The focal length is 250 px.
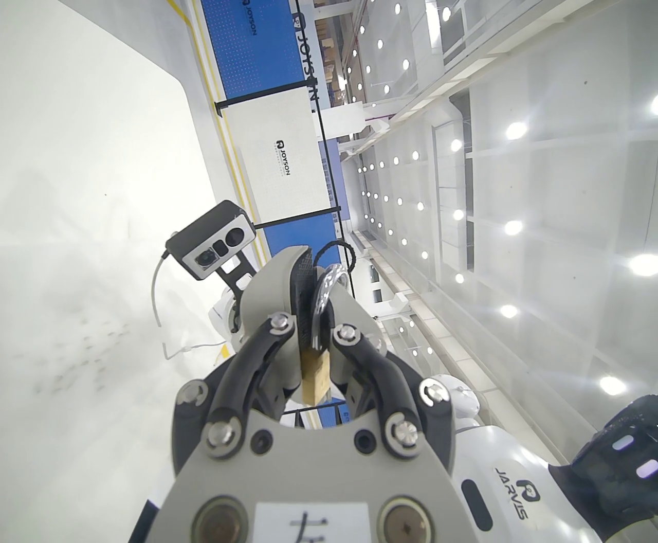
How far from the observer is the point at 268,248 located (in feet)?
11.264

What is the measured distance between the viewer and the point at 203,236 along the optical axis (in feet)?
0.631

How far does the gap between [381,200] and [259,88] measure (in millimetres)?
6500

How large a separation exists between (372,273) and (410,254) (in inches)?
54.39

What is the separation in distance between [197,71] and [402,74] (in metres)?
5.640

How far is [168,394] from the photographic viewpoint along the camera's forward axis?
360 mm

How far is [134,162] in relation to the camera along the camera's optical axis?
1.194 feet

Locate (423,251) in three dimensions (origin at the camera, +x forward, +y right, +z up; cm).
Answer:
(741.7, 312.1, 63.2)

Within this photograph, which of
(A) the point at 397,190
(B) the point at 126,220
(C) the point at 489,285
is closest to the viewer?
(B) the point at 126,220

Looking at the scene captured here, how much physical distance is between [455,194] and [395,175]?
239.4cm

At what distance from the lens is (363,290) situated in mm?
8236

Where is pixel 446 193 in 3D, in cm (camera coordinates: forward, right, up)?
(603.3, 313.6, 194.9)

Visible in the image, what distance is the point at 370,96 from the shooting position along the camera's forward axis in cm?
711.2

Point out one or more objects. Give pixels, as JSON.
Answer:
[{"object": "silver shackle", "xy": [329, 283]}]

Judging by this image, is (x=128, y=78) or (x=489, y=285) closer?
(x=128, y=78)

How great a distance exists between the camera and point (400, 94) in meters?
6.151

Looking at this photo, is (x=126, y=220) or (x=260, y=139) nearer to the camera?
(x=126, y=220)

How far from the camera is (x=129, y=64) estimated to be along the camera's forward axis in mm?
367
